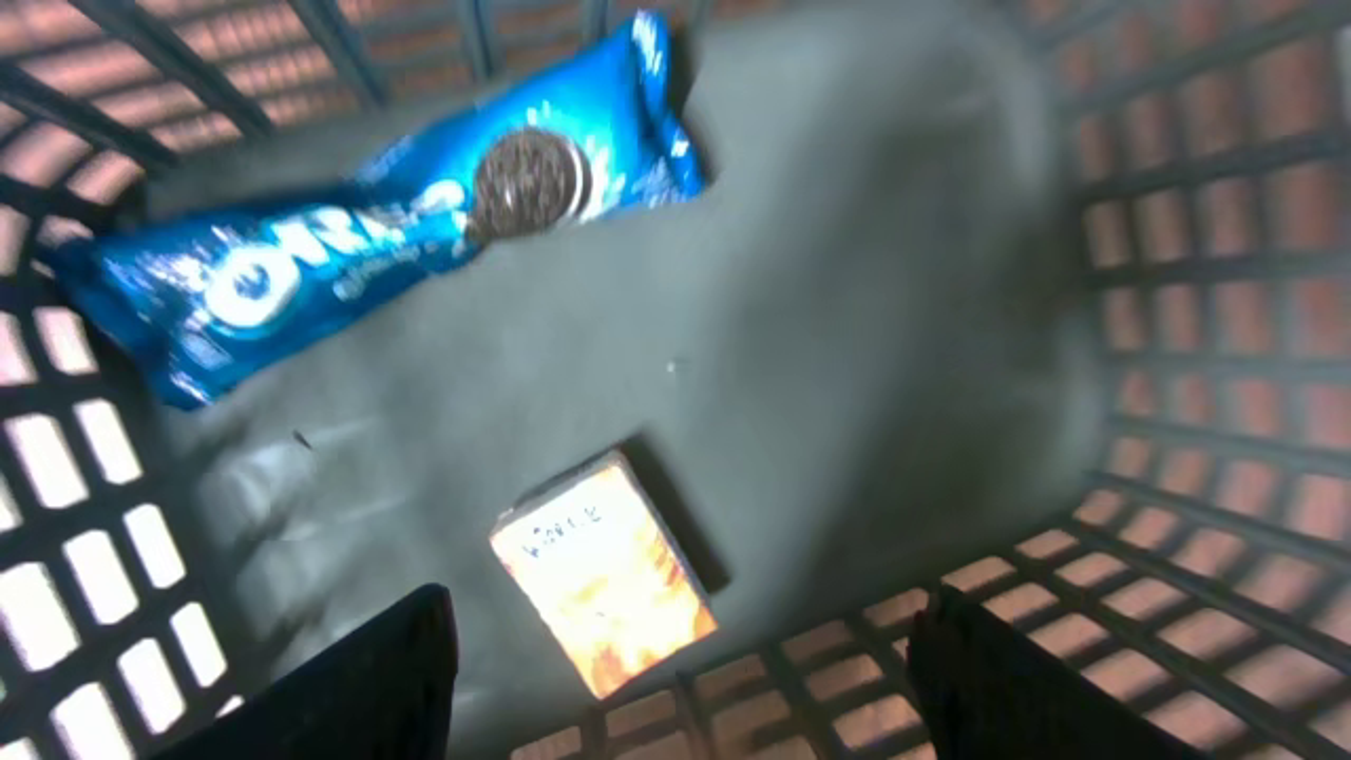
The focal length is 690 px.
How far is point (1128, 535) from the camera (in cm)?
27.0
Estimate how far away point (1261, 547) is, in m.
0.234
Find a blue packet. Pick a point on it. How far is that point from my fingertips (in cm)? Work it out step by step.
Where the fingertips would meet: at (673, 624), depth ~ 9.5 cm
Blue packet: at (218, 288), depth ~ 20.5 cm
Forward = object depth - fingertip depth = 20.5 - 9.5 = 11.0 cm
Right of the fingertips ~ -13.8 cm
Down from the fingertips ~ -6.2 cm
Straight-line distance = sqrt(forward**2 + right**2 + down**2) = sqrt(11.0**2 + (-13.8)**2 + (-6.2)**2) = 18.7 cm
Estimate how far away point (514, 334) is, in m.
0.254
